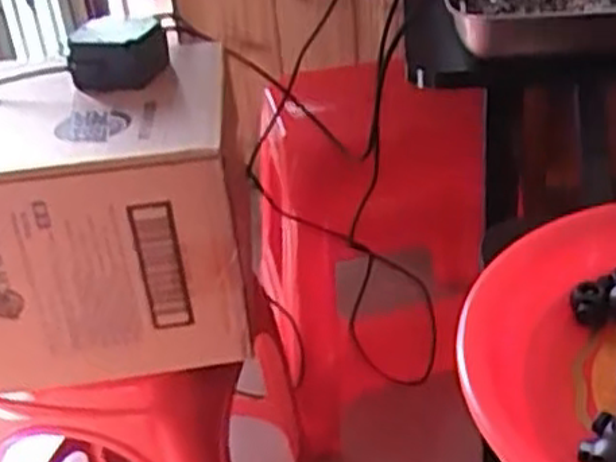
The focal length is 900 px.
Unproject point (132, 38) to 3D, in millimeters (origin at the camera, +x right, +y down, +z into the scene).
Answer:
(-162, -180, 853)

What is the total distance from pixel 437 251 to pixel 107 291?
80.6 centimetres

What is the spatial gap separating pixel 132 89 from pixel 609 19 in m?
0.447

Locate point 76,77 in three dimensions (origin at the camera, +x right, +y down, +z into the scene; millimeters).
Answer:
(-217, -145, 872)

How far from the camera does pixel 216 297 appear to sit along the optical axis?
32.82 inches

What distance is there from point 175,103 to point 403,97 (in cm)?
41.5

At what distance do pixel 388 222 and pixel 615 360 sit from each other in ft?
3.709

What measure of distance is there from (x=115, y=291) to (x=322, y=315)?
46.3 cm

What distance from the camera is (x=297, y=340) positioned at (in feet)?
3.899

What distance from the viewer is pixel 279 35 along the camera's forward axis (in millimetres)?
1563

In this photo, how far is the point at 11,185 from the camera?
0.743 m

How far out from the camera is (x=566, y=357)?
414mm

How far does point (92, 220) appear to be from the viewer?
0.772 meters

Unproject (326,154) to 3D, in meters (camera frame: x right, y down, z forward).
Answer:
(0.022, -0.087, 1.021)

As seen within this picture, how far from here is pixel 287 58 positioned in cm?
157.2

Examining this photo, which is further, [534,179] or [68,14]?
[68,14]

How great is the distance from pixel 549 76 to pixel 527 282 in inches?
12.47

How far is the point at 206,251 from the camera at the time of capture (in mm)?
790

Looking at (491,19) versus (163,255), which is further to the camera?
(163,255)

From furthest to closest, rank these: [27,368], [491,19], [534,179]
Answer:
[27,368] → [534,179] → [491,19]

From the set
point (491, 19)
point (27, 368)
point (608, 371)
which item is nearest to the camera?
point (608, 371)

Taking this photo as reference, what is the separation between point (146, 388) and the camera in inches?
34.34

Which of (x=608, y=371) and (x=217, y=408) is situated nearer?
(x=608, y=371)
